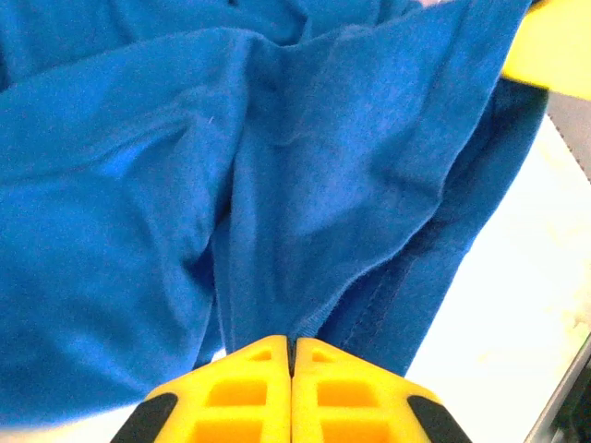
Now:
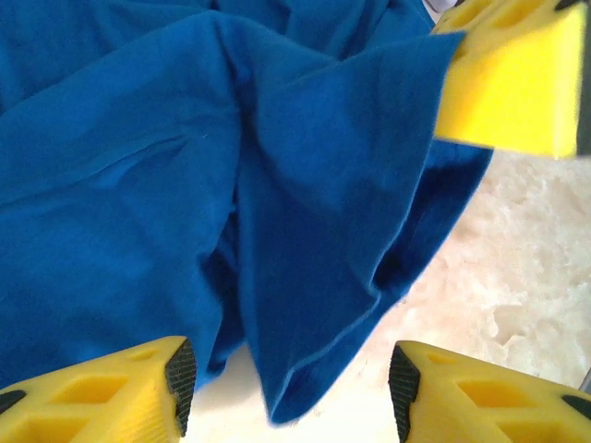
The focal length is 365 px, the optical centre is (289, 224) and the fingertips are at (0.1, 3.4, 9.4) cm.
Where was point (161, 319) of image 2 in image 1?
[154, 313]
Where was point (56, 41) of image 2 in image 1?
[71, 15]
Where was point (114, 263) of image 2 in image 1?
[111, 251]
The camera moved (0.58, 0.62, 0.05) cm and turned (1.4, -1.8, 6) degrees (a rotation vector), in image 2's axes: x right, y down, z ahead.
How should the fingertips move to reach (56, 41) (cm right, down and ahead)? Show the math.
Same point in image 1: (71, 15)
Lens distortion: too large to triangulate
Depth by eye ≈ 20.7 cm
Right of the camera ≈ -13.4 cm
Down from the camera ≈ -10.5 cm
From the fingertips = (right, down, depth) - fingertips = (-13.4, -10.5, 20.7) - (0.1, 3.4, 9.4) = (-13.5, -13.9, 11.3) cm
Between the fingers? no
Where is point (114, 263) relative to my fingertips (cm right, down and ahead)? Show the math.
Same point in image 1: (111, 251)
Lens distortion: small, but the shift is too small to rely on once the turn is undone
Depth by eye ≈ 16.2 cm
Right of the camera = (x - centre x) · depth / focal length = (114 - 289) · 16.2 / 365 = -7.8 cm
Down from the camera = (y - centre y) · depth / focal length = (263 - 224) · 16.2 / 365 = 1.7 cm
From the fingertips = (right, down, depth) - fingertips = (-7.8, 1.7, 16.2) - (0.1, 3.4, 9.4) = (-7.9, -1.7, 6.8) cm
Between the fingers? no
